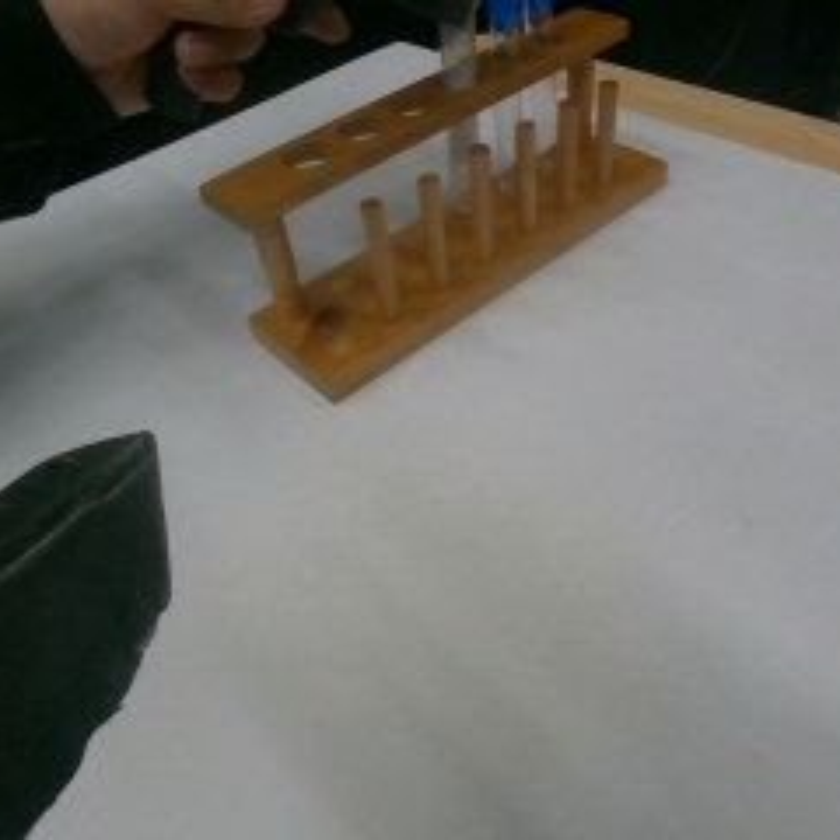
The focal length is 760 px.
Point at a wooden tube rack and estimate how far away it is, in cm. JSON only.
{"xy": [341, 323], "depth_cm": 35.1}
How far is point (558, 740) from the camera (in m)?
0.225
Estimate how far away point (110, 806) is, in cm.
22.4
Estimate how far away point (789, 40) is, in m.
1.455
